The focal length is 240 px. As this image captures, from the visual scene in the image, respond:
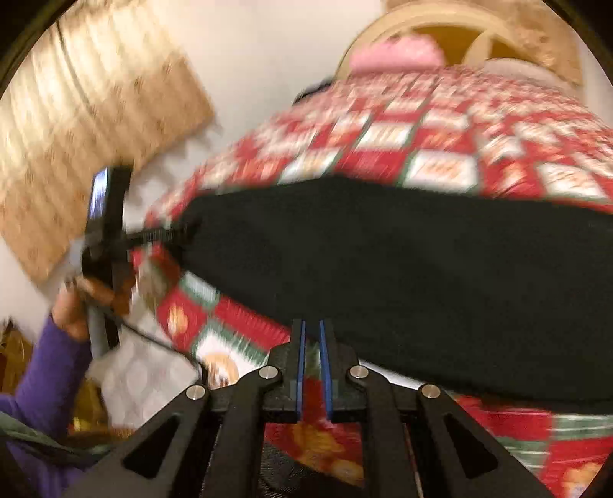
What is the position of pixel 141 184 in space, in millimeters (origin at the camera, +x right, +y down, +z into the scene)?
(-946, -447, 1059)

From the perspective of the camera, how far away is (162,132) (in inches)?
39.43

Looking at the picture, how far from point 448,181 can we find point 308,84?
2.013m

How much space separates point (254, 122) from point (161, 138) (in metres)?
0.772

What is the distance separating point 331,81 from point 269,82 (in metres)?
0.508

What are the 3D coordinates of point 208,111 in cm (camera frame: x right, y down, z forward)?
(-61.8, -96.5, 118.5)

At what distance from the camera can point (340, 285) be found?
0.504 feet

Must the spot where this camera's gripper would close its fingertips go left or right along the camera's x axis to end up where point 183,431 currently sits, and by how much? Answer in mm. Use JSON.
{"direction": "left", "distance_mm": 34}

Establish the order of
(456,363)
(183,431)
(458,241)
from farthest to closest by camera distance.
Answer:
(458,241) > (456,363) > (183,431)

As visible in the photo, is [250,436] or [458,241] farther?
[458,241]

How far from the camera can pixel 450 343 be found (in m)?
0.101

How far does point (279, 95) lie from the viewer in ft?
5.310

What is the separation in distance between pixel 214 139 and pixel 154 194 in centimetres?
54.8

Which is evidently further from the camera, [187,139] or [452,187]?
[187,139]

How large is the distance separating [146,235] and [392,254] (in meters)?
0.242

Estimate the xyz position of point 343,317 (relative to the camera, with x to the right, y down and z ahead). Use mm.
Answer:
(23, 33, 137)

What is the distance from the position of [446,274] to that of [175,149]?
1.536 meters

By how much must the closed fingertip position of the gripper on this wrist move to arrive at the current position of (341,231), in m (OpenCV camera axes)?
(0.027, -0.061, 0.053)

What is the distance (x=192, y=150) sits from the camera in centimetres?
125.5

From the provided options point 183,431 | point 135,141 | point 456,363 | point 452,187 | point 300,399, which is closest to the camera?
point 183,431

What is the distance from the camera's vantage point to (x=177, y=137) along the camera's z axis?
1.097m

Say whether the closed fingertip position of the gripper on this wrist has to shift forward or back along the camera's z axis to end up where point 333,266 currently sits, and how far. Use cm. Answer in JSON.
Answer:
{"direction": "forward", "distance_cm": 3.6}

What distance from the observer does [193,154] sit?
1.268 meters

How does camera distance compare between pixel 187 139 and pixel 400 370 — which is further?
pixel 187 139

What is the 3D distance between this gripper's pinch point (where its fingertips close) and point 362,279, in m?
0.049

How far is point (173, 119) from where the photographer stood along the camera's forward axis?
103.0cm

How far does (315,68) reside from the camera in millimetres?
1441
